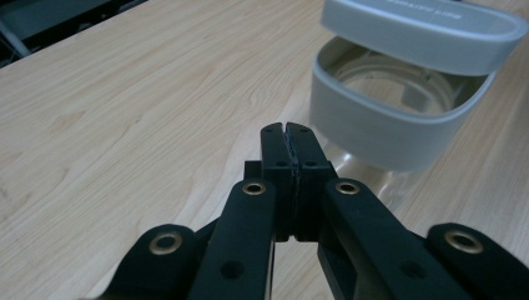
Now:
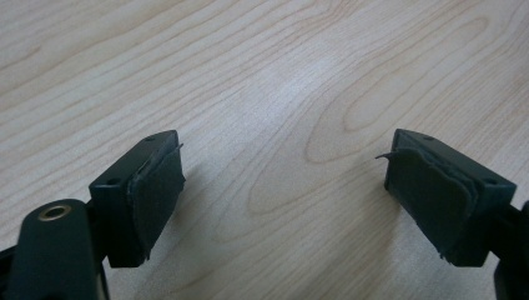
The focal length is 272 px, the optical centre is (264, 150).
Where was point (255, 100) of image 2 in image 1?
out of view
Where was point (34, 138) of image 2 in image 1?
out of view
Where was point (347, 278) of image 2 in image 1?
out of view
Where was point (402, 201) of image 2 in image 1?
on the gripper
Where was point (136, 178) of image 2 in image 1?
on the gripper
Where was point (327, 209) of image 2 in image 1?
out of view
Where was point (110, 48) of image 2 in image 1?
out of view
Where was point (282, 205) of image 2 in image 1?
out of view
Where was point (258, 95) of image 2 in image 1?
out of view
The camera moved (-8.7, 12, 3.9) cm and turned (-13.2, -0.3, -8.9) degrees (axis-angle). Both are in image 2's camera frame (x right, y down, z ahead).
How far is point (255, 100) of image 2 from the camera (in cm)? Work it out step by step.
Match in image 1: out of view, so can't triangulate
Estimated depth ≈ 12.1 cm
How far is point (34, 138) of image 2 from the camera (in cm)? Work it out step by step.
Match in image 1: out of view, so can't triangulate
Estimated depth ≈ 11.3 cm
